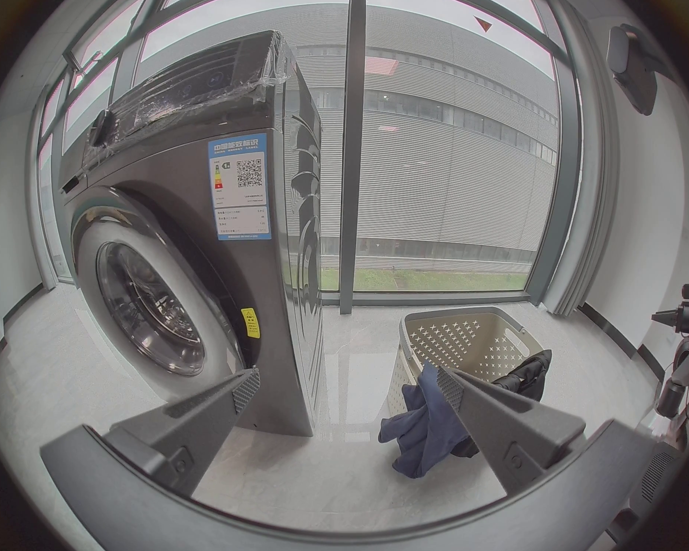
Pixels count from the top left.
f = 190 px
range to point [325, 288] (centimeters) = 108.8
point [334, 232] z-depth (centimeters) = 92.3
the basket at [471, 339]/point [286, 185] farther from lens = basket at [471, 339]
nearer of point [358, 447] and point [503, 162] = point [358, 447]
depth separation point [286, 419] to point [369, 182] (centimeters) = 47.9
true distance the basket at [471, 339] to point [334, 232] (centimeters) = 73.2
